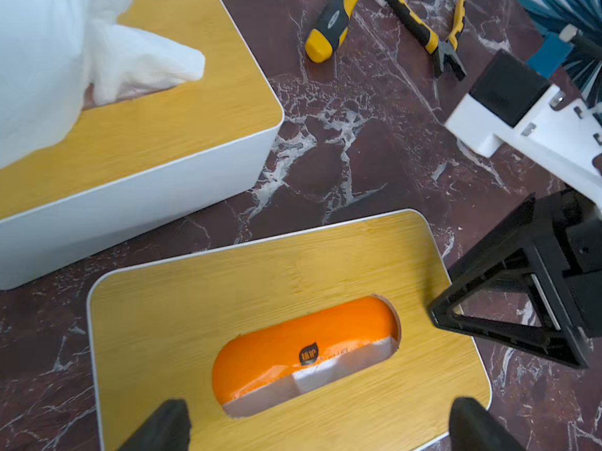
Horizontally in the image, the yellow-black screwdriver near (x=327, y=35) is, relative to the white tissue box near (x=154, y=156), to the right.
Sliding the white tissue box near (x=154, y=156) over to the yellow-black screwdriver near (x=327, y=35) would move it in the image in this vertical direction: up.
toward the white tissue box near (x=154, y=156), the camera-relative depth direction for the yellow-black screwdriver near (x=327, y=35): closer
